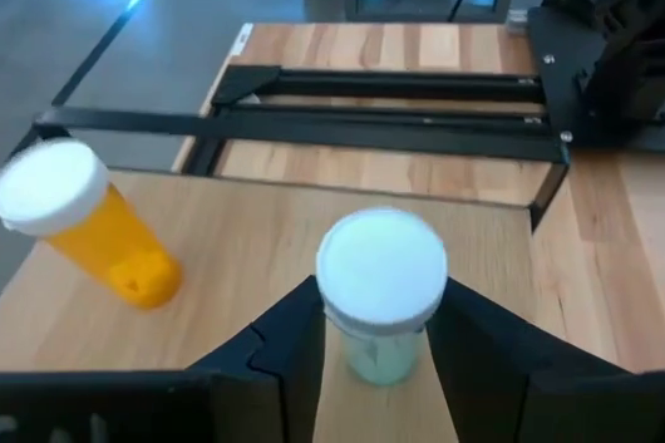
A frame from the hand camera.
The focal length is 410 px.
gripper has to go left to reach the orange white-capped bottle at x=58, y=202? yes
